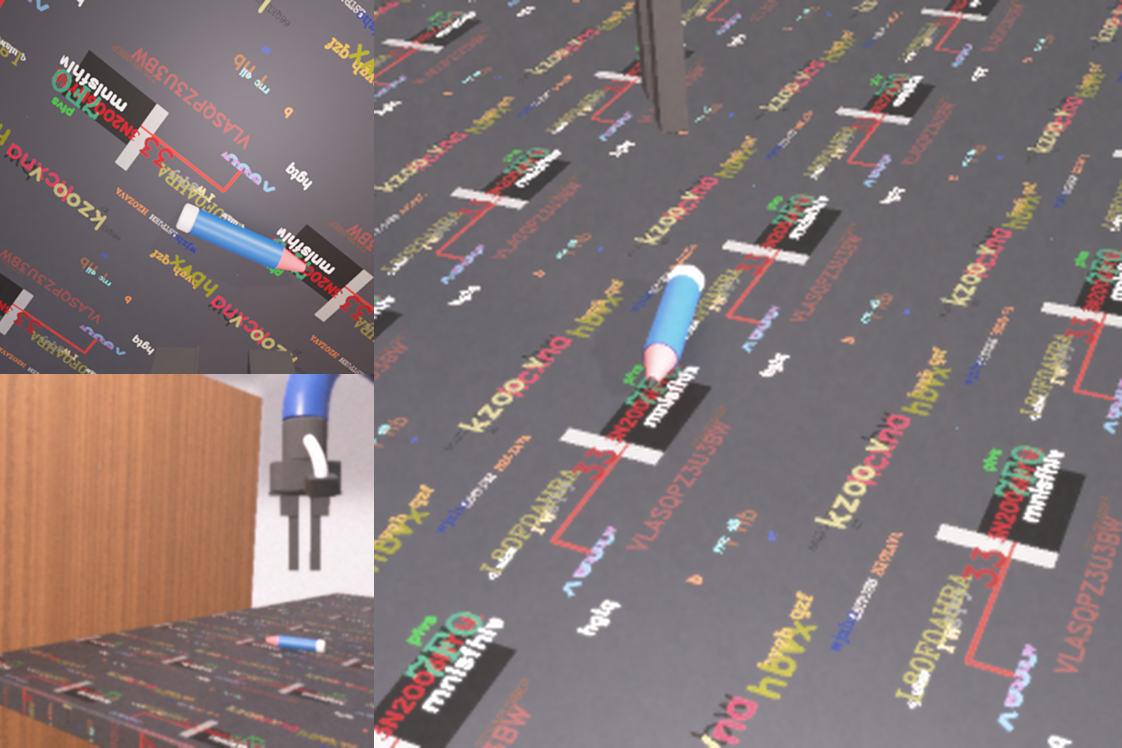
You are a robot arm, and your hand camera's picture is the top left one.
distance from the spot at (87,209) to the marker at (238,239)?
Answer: 0.097 m
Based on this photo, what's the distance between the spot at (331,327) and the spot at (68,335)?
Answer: 0.184 m
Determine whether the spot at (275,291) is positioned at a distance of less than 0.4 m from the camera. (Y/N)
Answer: Y
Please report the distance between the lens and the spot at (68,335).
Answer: 0.265 m
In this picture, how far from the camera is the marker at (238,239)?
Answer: 0.207 m
